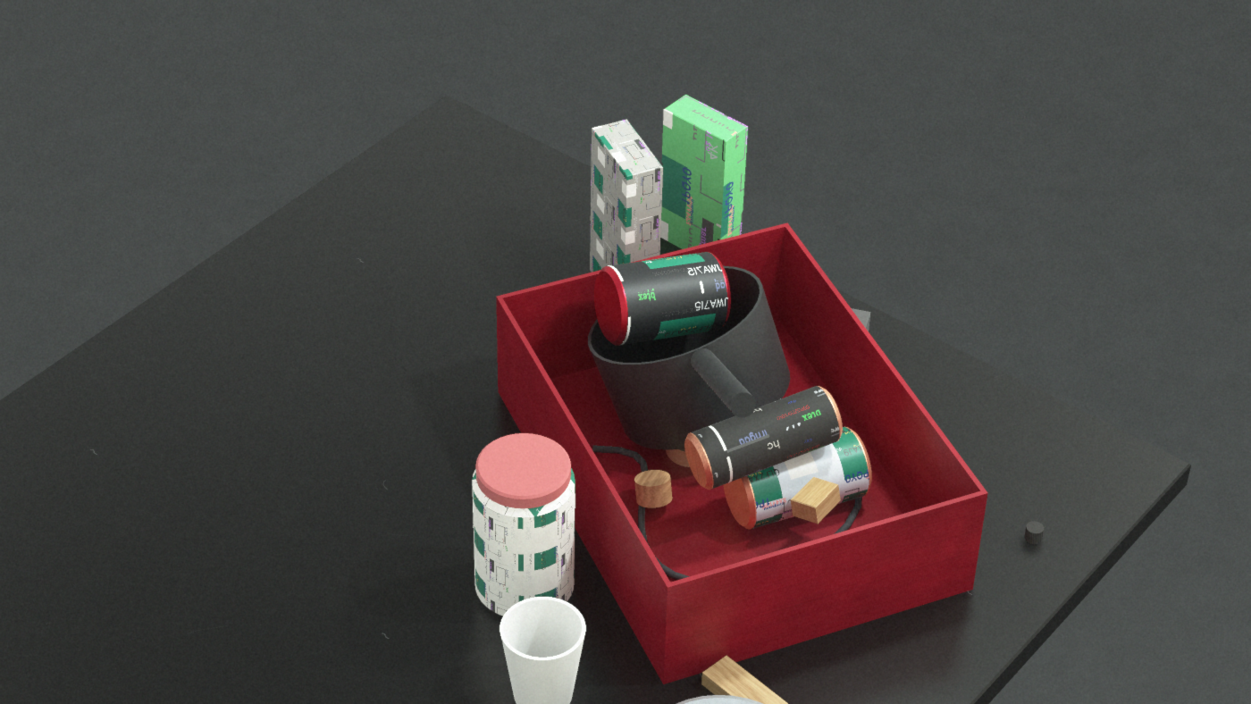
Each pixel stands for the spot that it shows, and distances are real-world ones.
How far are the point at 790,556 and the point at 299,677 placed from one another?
43.2 cm

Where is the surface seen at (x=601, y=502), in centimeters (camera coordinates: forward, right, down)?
(225.0, -2.1, 13.1)

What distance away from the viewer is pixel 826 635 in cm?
225.7

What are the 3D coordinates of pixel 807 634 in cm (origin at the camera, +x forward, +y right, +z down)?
(224.8, 15.8, 24.6)

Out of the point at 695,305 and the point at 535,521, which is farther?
the point at 695,305

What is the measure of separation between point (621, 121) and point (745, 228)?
5.388 ft

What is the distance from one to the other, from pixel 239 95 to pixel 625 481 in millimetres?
2176

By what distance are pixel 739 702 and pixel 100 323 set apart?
2.038m

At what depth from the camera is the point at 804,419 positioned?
2.281 meters

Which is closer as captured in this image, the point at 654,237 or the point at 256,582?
the point at 256,582

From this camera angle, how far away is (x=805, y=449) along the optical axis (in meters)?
2.292

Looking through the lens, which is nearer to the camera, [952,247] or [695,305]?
[695,305]

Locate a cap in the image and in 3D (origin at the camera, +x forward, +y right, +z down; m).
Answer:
[1034,532], at (2.338, 0.369, 0.163)

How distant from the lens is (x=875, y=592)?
224.9 cm

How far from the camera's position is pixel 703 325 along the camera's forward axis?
7.875ft

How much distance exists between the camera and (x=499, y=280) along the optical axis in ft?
8.568

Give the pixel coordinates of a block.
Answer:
[815, 500]

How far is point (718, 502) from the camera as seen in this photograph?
237.5cm

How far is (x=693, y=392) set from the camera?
91.79 inches
